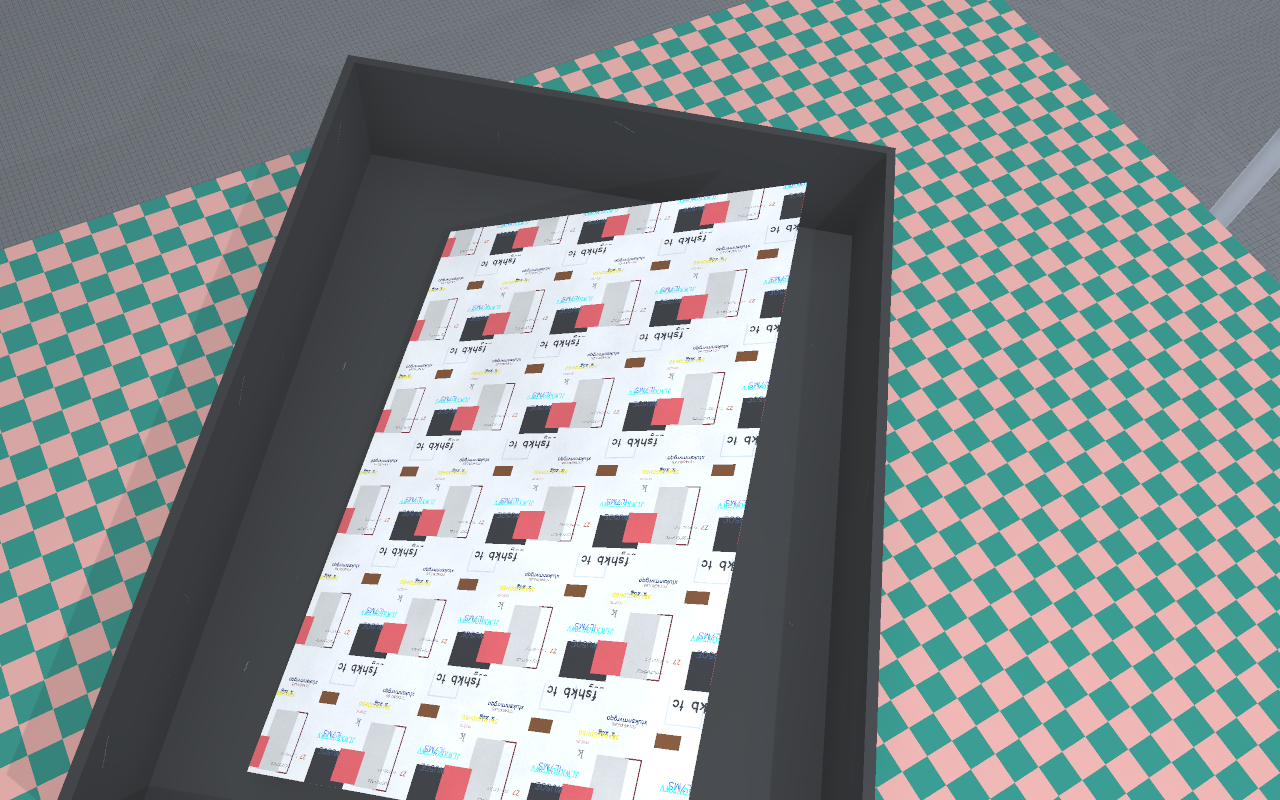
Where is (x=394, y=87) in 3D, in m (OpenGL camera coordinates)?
(-0.134, 0.171, -0.596)

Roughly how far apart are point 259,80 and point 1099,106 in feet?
4.12

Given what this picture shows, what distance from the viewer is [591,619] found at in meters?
0.43

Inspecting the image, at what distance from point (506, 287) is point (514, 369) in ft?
0.18

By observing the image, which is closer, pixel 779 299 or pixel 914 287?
pixel 779 299

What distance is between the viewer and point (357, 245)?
61.4 centimetres

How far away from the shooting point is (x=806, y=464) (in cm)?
57.1

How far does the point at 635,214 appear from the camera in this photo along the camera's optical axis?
21.62 inches

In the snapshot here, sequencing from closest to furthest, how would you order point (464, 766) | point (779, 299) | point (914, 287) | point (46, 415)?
point (464, 766)
point (779, 299)
point (46, 415)
point (914, 287)

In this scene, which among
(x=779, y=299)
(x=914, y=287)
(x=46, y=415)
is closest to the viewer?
(x=779, y=299)

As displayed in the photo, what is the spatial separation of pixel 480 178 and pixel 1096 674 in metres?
0.43

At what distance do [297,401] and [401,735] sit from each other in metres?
0.20

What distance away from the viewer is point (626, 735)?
0.40 m

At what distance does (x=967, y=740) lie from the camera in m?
0.51

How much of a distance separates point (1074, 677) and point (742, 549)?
0.564 ft

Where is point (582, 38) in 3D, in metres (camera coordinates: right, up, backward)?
(-0.090, 0.564, -1.697)

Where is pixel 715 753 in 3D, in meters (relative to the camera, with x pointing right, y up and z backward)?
(0.034, -0.161, -0.494)

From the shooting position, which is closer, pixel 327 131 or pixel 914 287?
pixel 327 131

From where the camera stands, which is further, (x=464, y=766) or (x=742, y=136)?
(x=742, y=136)

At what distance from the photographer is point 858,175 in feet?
1.98

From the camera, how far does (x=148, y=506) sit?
0.53 meters

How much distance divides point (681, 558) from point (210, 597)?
22.8 centimetres

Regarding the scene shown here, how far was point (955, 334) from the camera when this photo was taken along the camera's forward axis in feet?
2.05
